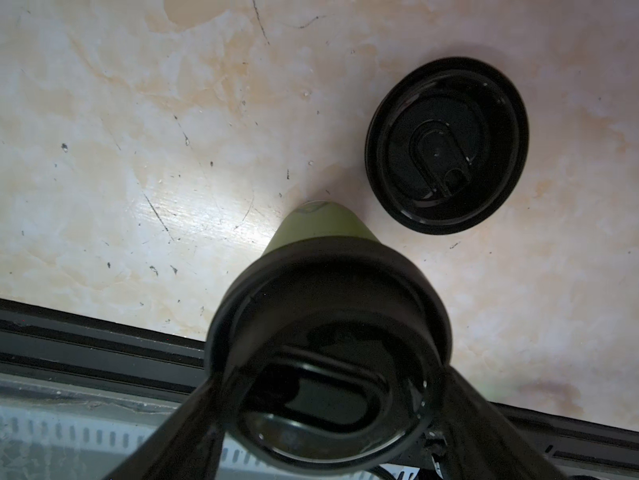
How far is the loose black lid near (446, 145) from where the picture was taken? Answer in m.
Looks like 0.16 meters.
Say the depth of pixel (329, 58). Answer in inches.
6 inches from the camera.
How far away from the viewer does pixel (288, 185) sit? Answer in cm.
Looks like 19 centimeters.
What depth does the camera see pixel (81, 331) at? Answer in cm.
Depth: 22 centimeters.
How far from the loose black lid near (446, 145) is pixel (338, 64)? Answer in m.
~0.08 meters
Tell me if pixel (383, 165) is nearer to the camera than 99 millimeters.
No.
